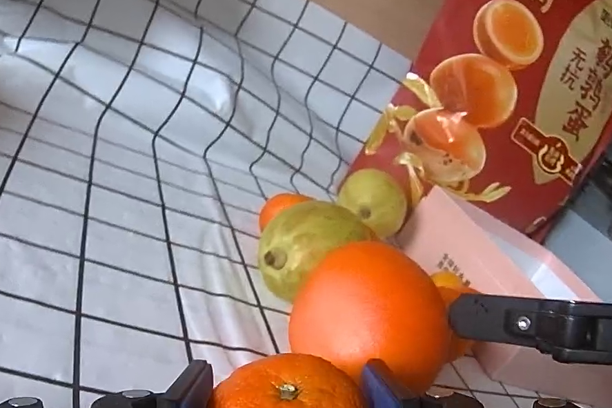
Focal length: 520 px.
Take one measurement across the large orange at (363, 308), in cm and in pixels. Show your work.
True size ≈ 6.7 cm
Endpoints: (305, 281), (448, 348)
Size in the image = √((448 − 305)² + (348 − 281)²) = 158 px
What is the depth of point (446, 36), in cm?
46.0
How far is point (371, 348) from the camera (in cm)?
19.3
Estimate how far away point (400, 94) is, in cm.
49.4
